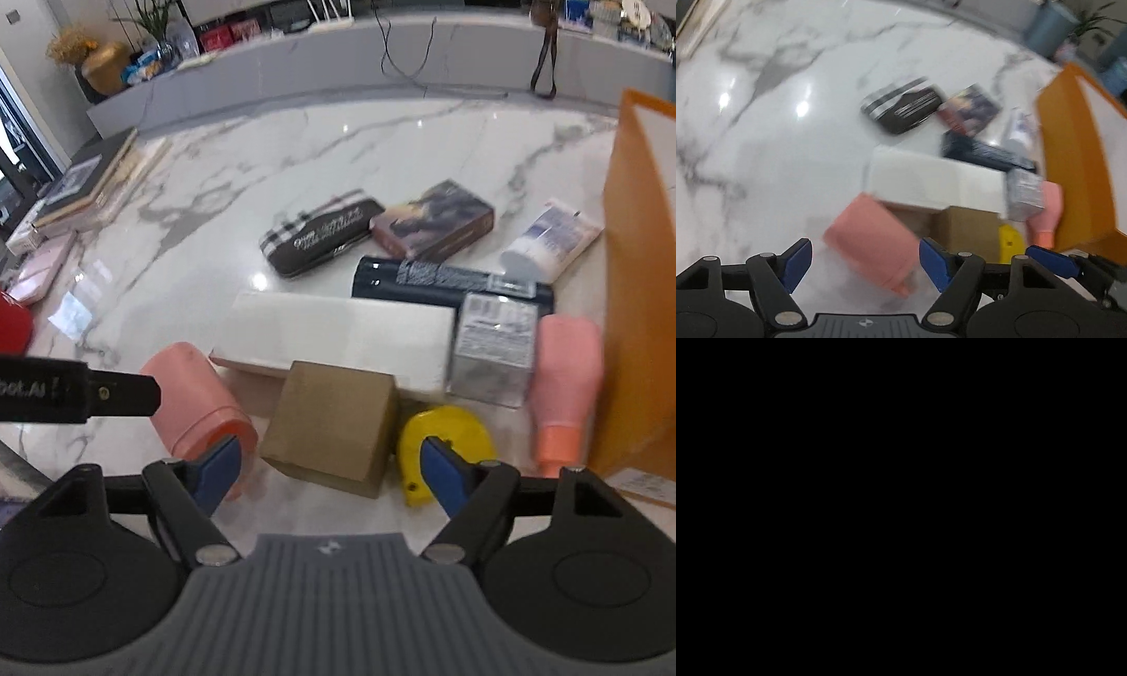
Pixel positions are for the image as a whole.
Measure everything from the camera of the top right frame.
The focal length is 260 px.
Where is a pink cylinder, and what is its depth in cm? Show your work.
Position in the image: (873, 249)
Edge pixels: (841, 213), (910, 276)
Size in pixels = √((910 - 841)² + (276 - 213)²) = 93 px
Actual size ≈ 7.3 cm
Distance = focal length · actual size / size in pixels = 260 · 7.3 / 93 = 20.4 cm
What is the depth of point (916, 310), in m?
0.226
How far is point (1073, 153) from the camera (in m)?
0.261
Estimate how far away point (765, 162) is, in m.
0.261
